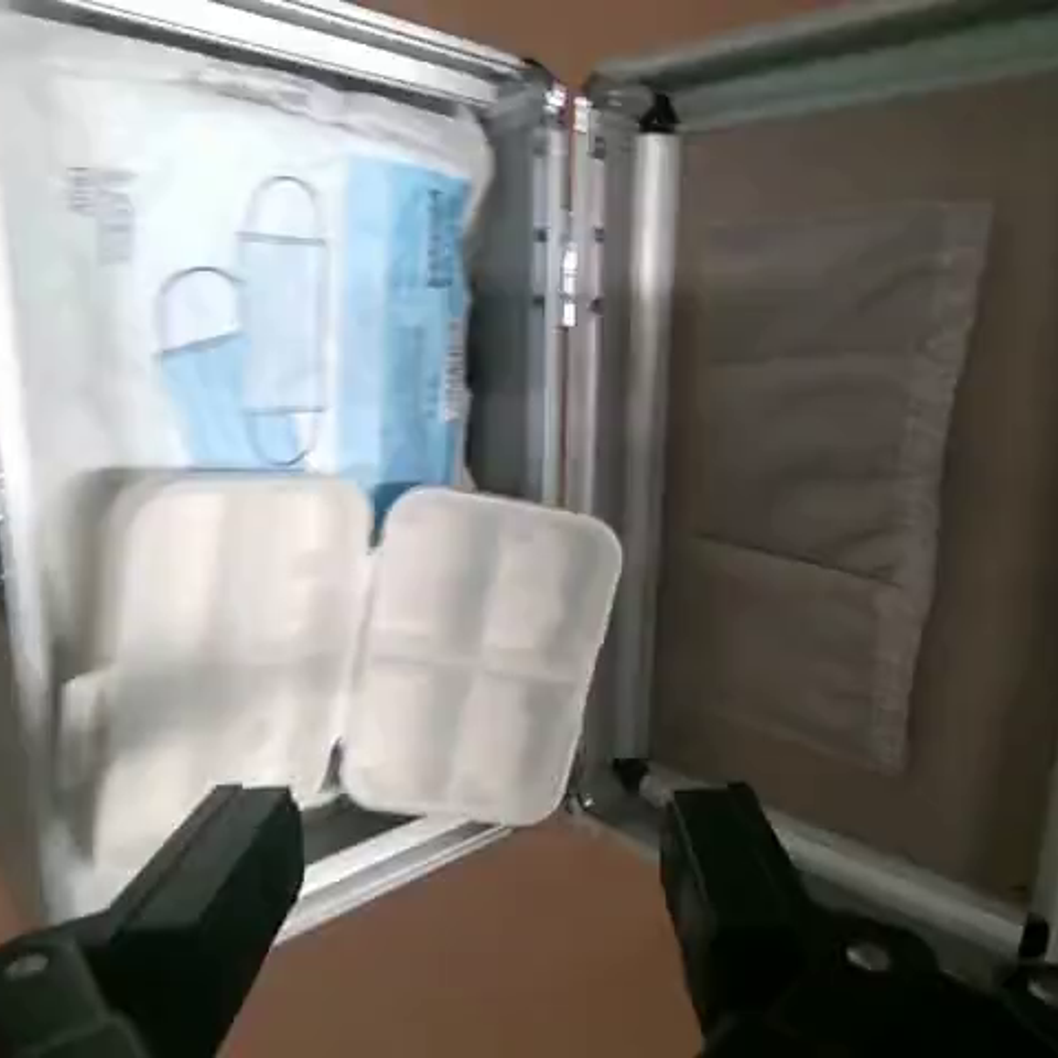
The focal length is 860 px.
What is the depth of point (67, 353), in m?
0.204
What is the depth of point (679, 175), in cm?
27.6
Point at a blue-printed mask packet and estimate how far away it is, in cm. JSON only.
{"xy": [303, 287], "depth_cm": 23.3}
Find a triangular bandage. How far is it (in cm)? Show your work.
Pixel: (810, 474)
Endpoints: (761, 732), (841, 209)
Size in pixels = √((841 - 761)² + (732 - 209)²) = 529 px
Physical size ≈ 16.4 cm
Distance = focal length · physical size / size in pixels = 860 · 16.4 / 529 = 26.7 cm
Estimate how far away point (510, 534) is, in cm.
26.4
